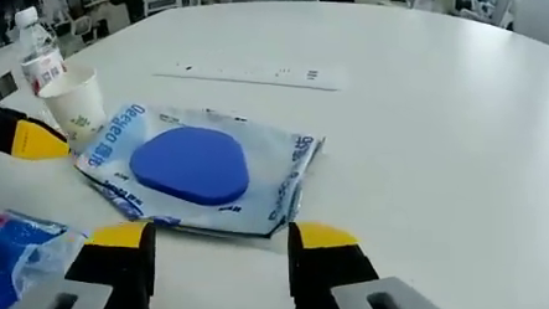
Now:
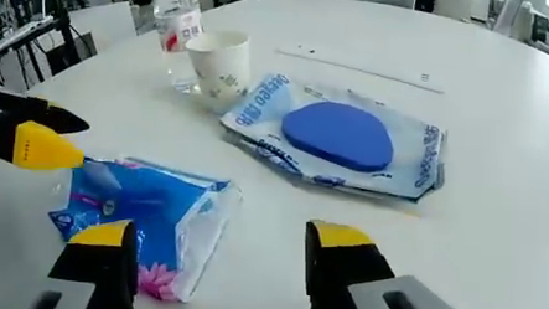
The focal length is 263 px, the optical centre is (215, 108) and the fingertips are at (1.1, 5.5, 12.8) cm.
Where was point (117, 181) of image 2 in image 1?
out of view
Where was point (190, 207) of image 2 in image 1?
[18, 259]
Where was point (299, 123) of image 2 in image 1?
[146, 157]
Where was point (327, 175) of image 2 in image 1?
[163, 215]
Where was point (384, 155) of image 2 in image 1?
[236, 183]
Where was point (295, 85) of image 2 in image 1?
[151, 113]
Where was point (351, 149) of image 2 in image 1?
[197, 181]
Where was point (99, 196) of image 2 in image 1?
out of view
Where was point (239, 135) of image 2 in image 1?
[89, 178]
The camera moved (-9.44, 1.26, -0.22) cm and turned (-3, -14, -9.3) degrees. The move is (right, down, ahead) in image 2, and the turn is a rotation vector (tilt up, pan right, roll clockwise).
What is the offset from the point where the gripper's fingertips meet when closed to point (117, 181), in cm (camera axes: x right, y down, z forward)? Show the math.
Same point in image 1: out of view, so can't triangulate
Depth ≈ 18.0 cm
Right of the camera ≈ -7.3 cm
Down from the camera ≈ 5.4 cm
Offset = (right, down, depth) - fingertips = (-7.3, 5.4, 18.0) - (1.1, 5.5, 12.8) = (-8.4, -0.1, 5.2) cm
If I closed now, would that point be between the fingertips? no
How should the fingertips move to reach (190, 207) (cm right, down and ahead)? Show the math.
Same point in image 1: (18, 259)
Lens distortion: too large to triangulate
Depth ≈ 15.0 cm
Right of the camera ≈ -1.5 cm
Down from the camera ≈ 6.0 cm
Offset = (right, down, depth) - fingertips = (-1.5, 6.0, 15.0) - (1.1, 5.5, 12.8) = (-2.6, 0.5, 2.2) cm
If I closed now, would that point be between the fingertips? no
